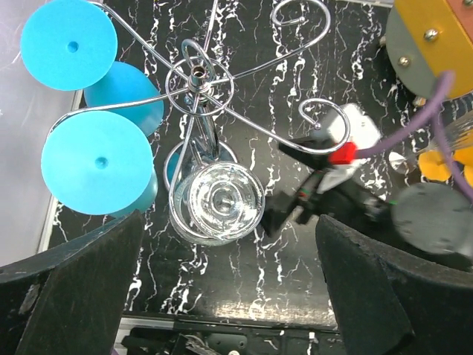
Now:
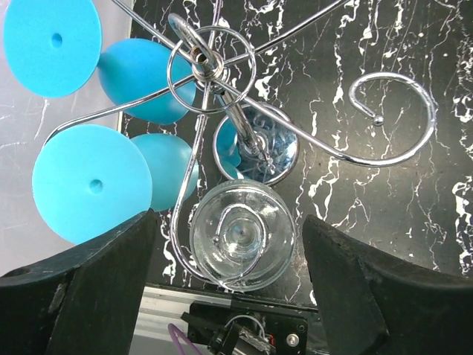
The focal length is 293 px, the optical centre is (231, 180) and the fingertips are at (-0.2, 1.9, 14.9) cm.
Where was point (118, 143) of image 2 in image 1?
[127, 128]
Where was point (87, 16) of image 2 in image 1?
[106, 33]
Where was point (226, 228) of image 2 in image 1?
[212, 196]
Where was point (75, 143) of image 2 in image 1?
[87, 125]
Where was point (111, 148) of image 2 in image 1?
[119, 132]
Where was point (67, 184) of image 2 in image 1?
[75, 159]
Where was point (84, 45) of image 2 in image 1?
[98, 55]
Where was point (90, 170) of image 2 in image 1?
[98, 149]
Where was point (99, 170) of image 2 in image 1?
[106, 149]
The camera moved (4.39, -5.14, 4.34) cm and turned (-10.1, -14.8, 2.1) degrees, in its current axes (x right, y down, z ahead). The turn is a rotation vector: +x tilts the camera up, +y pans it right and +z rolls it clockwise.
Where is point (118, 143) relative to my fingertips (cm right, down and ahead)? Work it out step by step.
Same point in image 1: (127, 128)
Lens distortion: small
Corrected for the turn = (127, 128) rotated by (10.1, 14.8, -2.1) degrees = (201, 79)
Disparity in x = 201 - 118 = 83 px
Pixels from centre = 201 - 231 = -30 px
Depth = (focal length * move right - pixels from centre * move ahead) / disparity = (293 * 4.39 - (-30) * 4.34) / 83 = (1286.27 - (-130.2)) / 83 = 1416.47 / 83 = 17.1 cm
Right of the camera = (x - centre x) * depth / focal length = (118 - 231) * 17.1 / 293 = -6.6 cm
Down from the camera = (y - centre y) * depth / focal length = (143 - 180) * 17.1 / 293 = -2.2 cm
From the fingertips = (right, down, depth) - fingertips = (-6.6, -2.2, 17.1) - (-0.2, 1.9, 14.9) = (-6.4, -4.1, 2.2) cm
Is that point where the fingertips would close? no
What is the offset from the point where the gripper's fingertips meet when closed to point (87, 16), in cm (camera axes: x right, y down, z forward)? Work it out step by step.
Same point in image 1: (106, 33)
Lens distortion: small
Corrected for the turn = (106, 33) rotated by (10.1, 14.8, -2.1) degrees = (174, -20)
Disparity in x = 174 - 87 = 87 px
Pixels from centre = 174 - 231 = -57 px
Depth = (focal length * move right - pixels from centre * move ahead) / disparity = (293 * 4.39 - (-57) * 4.34) / 87 = (1286.27 - (-247.38)) / 87 = 1533.65 / 87 = 17.6 cm
Right of the camera: about -8.8 cm
Down from the camera: about -10.0 cm
From the fingertips = (right, down, depth) - fingertips = (-8.8, -10.0, 17.6) - (-0.2, 1.9, 14.9) = (-8.6, -11.9, 2.7) cm
Is that point where the fingertips would close? no
